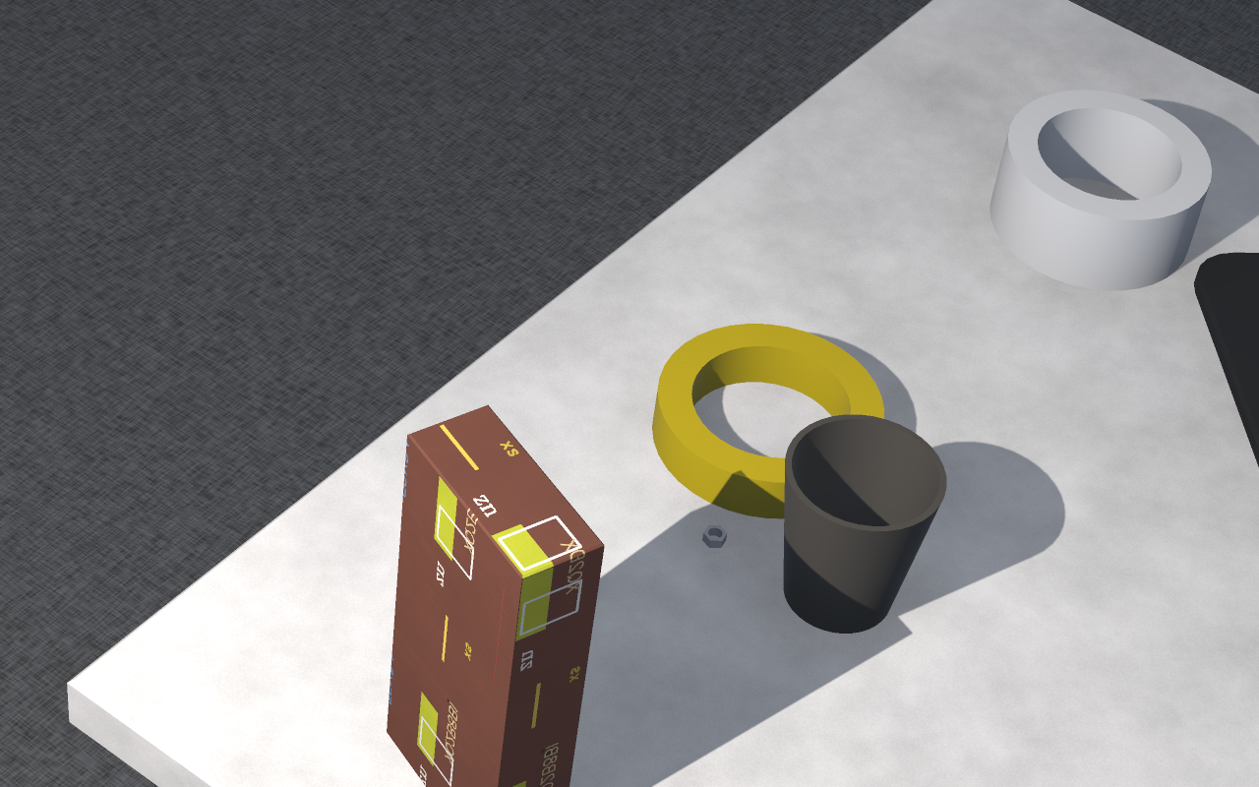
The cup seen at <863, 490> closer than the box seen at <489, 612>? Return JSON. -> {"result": false}
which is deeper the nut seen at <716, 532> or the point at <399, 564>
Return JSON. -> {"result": "nut seen at <716, 532>"}
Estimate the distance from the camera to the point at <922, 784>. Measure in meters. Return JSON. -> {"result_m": 1.16}
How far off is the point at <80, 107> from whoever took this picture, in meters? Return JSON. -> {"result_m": 2.77}
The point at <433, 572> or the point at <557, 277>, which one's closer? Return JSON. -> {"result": "point at <433, 572>"}
